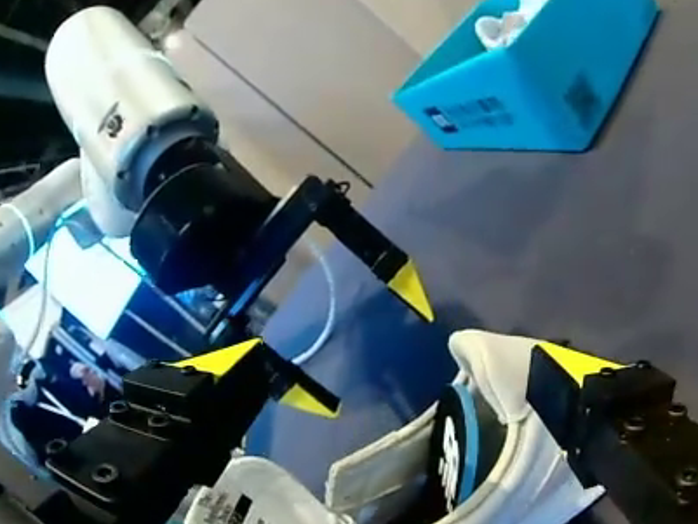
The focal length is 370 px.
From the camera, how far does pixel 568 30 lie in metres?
0.26

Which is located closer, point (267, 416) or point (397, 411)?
point (397, 411)

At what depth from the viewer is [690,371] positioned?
13.2 cm

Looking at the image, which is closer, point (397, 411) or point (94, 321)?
point (397, 411)

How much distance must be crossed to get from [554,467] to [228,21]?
6.553 feet

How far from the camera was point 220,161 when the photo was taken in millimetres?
202

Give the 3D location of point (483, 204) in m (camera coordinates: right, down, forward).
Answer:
(0.165, -0.070, 0.428)

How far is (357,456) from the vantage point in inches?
7.06

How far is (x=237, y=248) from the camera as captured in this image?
217 millimetres

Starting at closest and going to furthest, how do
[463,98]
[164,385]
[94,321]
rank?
1. [164,385]
2. [463,98]
3. [94,321]

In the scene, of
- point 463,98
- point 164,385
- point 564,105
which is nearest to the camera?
point 164,385

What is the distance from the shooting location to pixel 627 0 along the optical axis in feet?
0.87

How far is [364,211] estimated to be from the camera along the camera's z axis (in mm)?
818

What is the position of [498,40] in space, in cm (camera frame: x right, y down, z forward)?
(23.1, -34.8, 46.7)

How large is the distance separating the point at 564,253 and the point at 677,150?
0.457ft

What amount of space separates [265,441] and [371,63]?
5.409 ft

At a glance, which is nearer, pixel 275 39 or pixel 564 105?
pixel 564 105

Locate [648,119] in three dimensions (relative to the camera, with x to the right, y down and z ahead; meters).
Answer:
(0.286, -0.130, 0.245)

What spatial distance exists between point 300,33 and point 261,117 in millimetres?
466

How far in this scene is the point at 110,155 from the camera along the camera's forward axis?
0.19m

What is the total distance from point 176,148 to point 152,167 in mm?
20

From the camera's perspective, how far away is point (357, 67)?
159.7 centimetres

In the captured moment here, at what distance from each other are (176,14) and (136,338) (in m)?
4.99
